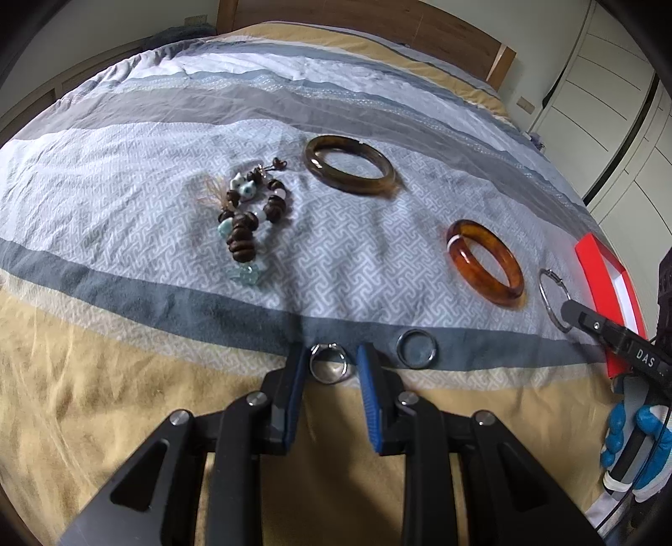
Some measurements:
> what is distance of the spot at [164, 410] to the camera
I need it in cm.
7.6cm
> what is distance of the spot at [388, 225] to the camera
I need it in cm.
15.7cm
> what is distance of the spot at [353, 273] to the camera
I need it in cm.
13.2cm
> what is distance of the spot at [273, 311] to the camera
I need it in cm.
11.2cm
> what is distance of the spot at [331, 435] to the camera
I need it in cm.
9.0cm
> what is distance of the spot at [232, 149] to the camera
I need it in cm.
16.9cm
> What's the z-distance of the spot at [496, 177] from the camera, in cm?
28.6cm
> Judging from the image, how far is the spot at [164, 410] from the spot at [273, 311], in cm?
6.5cm
